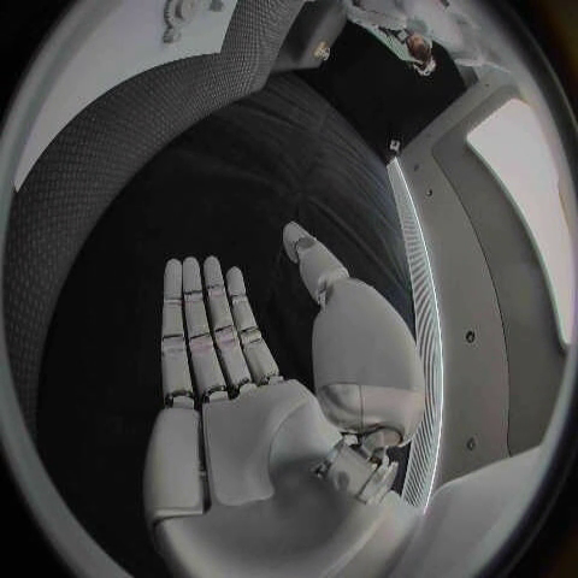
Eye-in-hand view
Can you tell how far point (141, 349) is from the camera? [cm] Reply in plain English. Along the camera's viewing axis, point (141, 349) is 32.2 cm out.
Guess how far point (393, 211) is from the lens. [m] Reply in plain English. Point (393, 211) appears at a camera distance of 1.629 m.
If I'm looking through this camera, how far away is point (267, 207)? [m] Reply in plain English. The range from the camera to point (267, 207) is 0.745 m.
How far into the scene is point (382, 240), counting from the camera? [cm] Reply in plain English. Relative to the camera, point (382, 240) sits at a depth of 126.2 cm.
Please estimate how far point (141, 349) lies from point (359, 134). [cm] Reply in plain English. The distance from point (141, 349) to point (359, 134) is 288.8 cm.
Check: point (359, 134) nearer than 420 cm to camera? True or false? true
